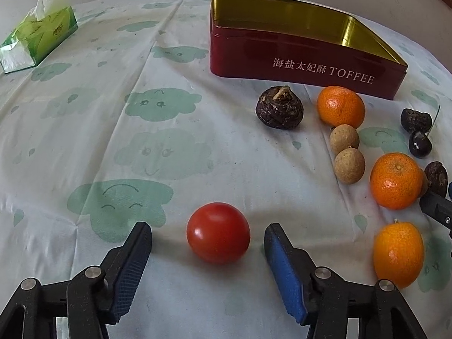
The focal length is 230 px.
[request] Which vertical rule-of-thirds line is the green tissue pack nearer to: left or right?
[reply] Left
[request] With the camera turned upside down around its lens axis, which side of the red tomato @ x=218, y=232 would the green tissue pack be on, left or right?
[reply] Right
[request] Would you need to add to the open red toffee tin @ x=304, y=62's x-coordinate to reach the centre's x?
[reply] No
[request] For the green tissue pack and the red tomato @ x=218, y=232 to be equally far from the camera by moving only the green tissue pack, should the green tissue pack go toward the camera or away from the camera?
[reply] Toward the camera
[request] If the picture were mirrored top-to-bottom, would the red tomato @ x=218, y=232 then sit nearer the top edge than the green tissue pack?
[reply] Yes
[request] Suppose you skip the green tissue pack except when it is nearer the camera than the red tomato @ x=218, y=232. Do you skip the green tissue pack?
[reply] Yes
